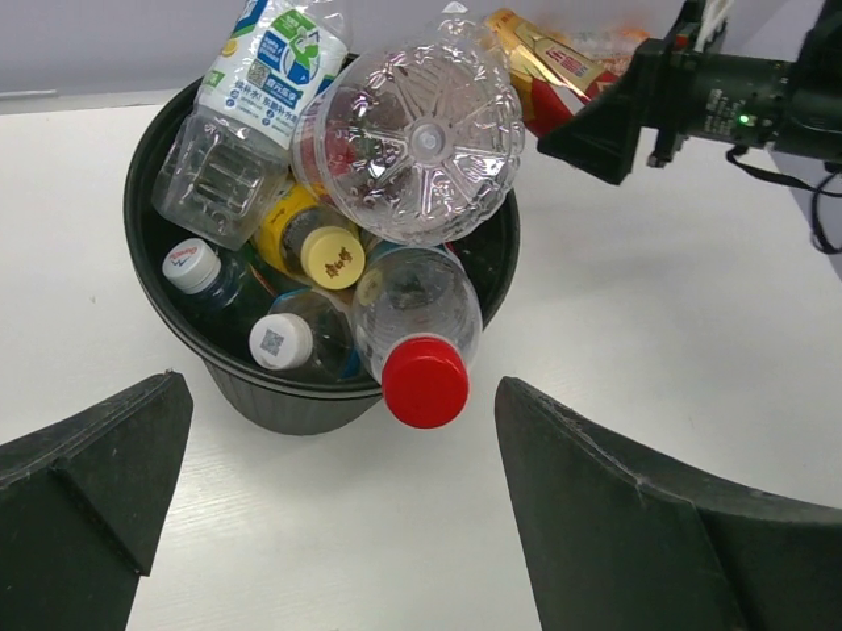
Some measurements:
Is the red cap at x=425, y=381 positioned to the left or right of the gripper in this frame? right
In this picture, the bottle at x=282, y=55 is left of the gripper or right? left
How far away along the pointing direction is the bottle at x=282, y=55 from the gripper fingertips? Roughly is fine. about 9 in
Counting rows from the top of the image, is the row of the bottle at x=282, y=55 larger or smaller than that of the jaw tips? smaller
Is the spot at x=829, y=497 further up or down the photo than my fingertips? down
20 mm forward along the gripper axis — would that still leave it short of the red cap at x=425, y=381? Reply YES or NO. YES
